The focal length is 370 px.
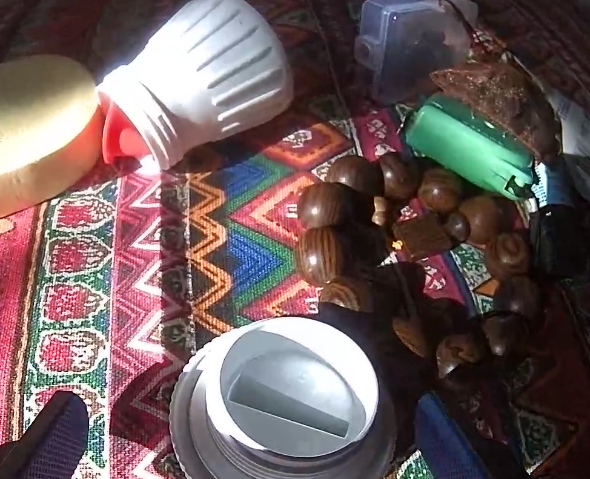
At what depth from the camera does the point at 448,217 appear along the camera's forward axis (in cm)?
15.8

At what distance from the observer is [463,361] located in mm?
118

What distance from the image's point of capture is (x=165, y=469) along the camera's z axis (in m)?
0.099

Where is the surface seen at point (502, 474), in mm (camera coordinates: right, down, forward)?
(48, 51, 62)

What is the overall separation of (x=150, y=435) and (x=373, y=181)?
0.128m

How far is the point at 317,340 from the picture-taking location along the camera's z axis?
0.095 metres

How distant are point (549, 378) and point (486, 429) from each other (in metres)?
0.048

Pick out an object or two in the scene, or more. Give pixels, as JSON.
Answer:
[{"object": "white screw cap", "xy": [285, 426]}]

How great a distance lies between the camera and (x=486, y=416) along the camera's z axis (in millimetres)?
123

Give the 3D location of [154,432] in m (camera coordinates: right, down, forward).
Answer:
(-0.045, 0.064, 0.105)

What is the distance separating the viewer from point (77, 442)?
8.0 centimetres

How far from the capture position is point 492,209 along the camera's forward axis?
152 mm

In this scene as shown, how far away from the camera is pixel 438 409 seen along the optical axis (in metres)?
0.091

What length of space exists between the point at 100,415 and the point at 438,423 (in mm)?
107
